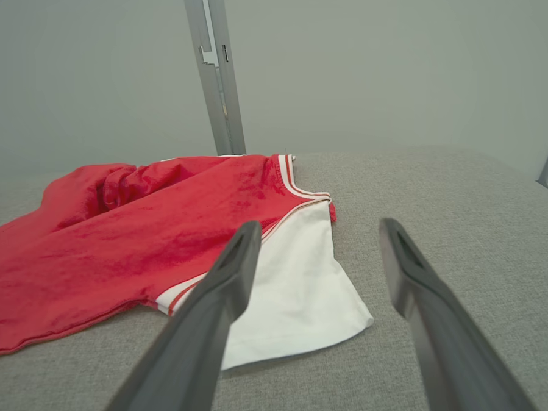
Operator: If I'm looking through this camera, how far away is the point at 533,152?
Robot: 844 mm.
Operator: The point at 289,60 — depth?
Robot: 692 mm.
Operator: Which has the lower depth value, the point at 528,302 or the point at 391,372?
Robot: The point at 391,372.
Operator: Is the camera closer to the point at 416,393 than to the point at 274,306? Return a boolean.
Robot: True
Operator: how far is the point at 416,393 from the point at 528,302 in real life
Robot: 125 mm.
